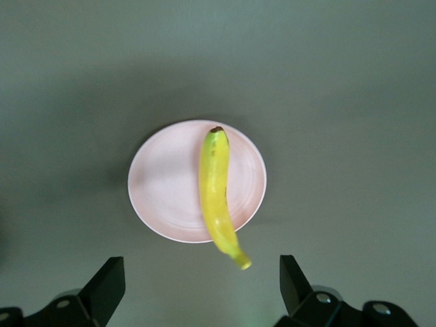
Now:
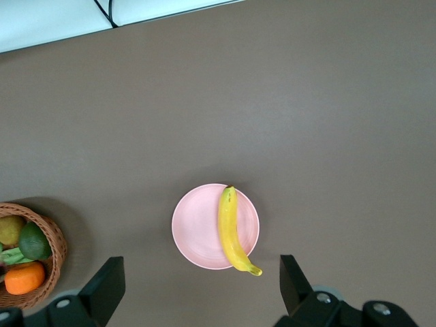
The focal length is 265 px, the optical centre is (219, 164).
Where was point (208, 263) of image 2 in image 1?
[184, 235]
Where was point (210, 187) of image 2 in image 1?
[186, 125]
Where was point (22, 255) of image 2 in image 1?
out of view
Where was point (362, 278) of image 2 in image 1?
[378, 233]
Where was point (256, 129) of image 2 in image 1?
[268, 18]
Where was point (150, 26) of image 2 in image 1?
out of view
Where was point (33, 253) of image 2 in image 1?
out of view
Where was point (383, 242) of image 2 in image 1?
[415, 191]
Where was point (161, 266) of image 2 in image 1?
[115, 239]
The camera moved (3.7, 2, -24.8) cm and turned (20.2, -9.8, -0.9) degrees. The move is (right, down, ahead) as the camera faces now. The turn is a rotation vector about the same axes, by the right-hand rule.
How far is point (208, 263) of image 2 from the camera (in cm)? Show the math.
In image 1: (184, 235)
Lens distortion: small
Corrected for the turn = (184, 235) rotated by (-20.2, 9.8, 0.9) degrees = (226, 349)
Disparity in y = 349 - 263 = 86 px
Pixels from centre = 349 - 164 = 185 px
Depth = (focal length × move down - pixels from centre × move ahead) / disparity = (265 × 2 - 185 × (-24.8)) / 86 = (530 - (-4588)) / 86 = 5118 / 86 = 59.5 cm
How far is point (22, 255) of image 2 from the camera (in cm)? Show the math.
In image 1: out of view, so can't triangulate
Depth by eye ≈ 58.9 cm
